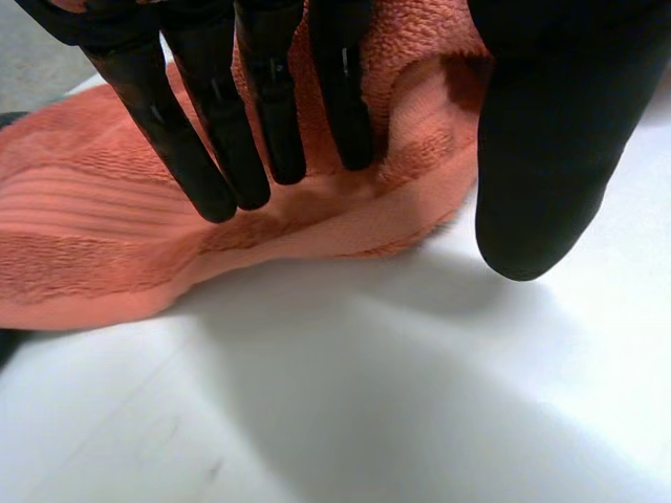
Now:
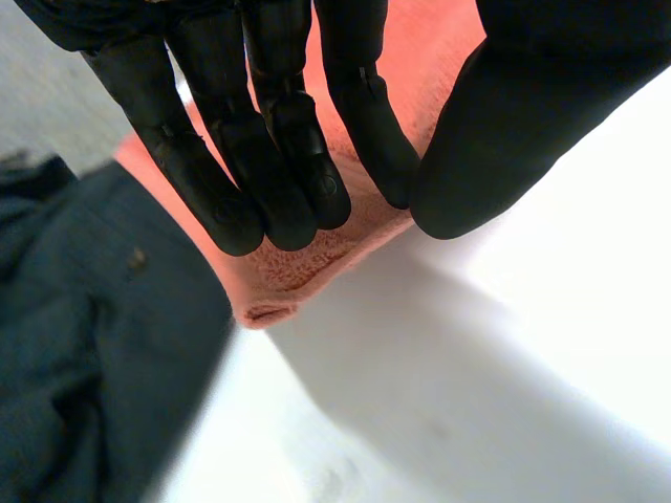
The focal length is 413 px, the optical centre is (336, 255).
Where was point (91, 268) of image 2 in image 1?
out of view
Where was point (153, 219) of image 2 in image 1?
out of view
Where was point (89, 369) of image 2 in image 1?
out of view
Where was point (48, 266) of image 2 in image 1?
out of view
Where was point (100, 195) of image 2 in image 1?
out of view
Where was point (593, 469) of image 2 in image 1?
out of view
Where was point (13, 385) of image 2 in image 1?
out of view
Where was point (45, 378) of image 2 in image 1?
out of view
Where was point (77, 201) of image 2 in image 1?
out of view
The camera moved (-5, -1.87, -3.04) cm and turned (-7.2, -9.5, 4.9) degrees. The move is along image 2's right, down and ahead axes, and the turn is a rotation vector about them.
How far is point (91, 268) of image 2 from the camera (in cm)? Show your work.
Same point in image 1: out of view, so can't triangulate
Depth ≈ 28.2 cm
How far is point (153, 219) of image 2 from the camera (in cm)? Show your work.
Same point in image 1: out of view, so can't triangulate
Depth ≈ 29.7 cm
